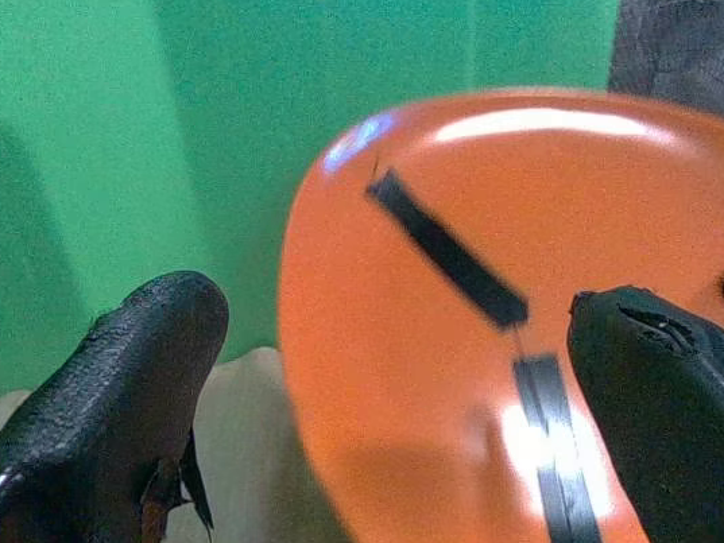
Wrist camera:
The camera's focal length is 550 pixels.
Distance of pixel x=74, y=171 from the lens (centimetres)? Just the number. 31.4
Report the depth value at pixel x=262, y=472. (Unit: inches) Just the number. 11.9
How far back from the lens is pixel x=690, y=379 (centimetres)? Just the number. 7.2
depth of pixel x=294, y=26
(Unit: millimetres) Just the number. 297
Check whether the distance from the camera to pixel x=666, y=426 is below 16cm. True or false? true
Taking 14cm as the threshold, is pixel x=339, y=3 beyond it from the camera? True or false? true
